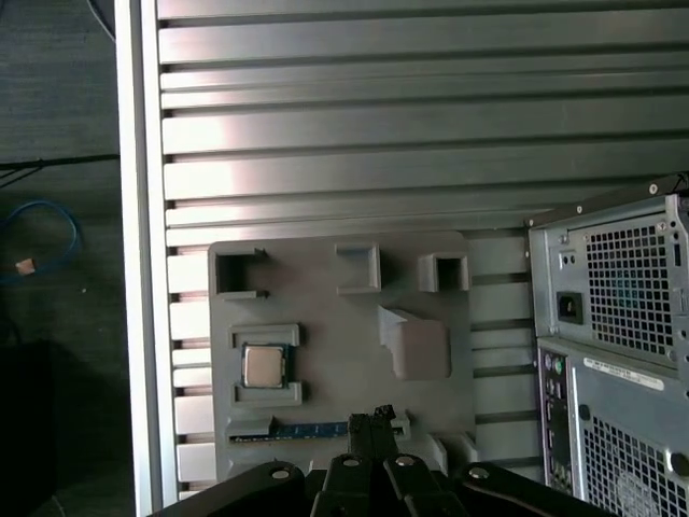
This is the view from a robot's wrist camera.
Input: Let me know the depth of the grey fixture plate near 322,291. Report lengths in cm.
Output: 35.9 centimetres
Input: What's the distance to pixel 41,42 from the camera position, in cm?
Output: 124.0 centimetres
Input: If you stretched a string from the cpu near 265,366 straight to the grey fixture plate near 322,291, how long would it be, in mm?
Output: 77 millimetres
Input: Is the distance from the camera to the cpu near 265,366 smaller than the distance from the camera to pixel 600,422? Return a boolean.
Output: false
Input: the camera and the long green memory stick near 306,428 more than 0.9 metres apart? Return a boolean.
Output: false
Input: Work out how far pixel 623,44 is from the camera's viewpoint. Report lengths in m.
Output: 0.377 metres
